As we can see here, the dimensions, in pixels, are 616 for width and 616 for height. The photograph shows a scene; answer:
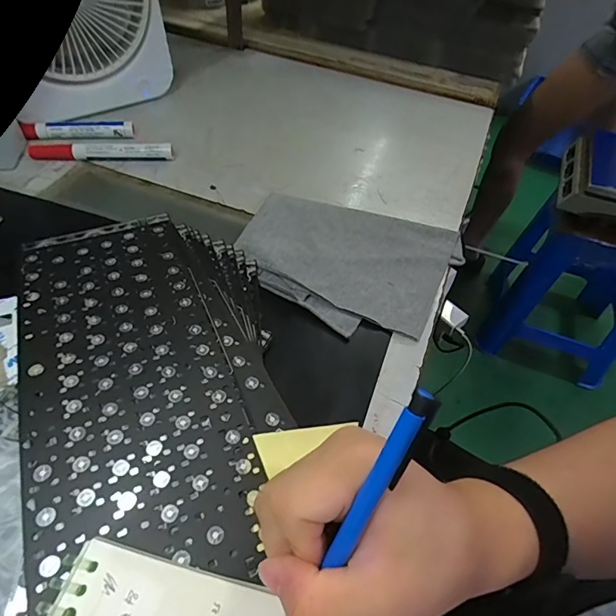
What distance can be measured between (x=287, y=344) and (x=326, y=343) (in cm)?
2.9

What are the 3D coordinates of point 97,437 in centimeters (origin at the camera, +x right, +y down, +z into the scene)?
(-12.1, 7.5, 25.0)

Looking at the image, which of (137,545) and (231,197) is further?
(231,197)

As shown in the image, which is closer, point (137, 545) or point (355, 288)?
point (137, 545)

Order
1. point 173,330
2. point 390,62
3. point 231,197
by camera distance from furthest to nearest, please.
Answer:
point 390,62 → point 231,197 → point 173,330

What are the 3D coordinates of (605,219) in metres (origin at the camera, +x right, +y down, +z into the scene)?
(0.709, -0.210, 1.036)

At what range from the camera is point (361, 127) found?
52.2cm

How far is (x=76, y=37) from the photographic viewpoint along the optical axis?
45.6cm

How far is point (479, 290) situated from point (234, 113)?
4.621 ft

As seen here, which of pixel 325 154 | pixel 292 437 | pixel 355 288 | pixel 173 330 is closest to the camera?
pixel 292 437

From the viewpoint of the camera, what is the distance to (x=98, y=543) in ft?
0.68

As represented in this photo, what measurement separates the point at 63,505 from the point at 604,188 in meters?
1.19

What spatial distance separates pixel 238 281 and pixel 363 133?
276 mm

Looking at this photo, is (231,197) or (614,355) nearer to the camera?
(231,197)

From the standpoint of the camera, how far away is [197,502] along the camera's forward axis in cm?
23.6

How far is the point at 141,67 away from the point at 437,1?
42.3cm

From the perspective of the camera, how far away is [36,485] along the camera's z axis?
0.23m

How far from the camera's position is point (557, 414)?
1.36 metres

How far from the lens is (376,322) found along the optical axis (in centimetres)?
33.2

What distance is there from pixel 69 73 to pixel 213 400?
41.8cm

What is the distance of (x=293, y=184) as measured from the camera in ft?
1.47

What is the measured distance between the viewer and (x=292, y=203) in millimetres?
414

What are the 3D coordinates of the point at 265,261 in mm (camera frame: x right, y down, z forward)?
(-35, -38, 358)
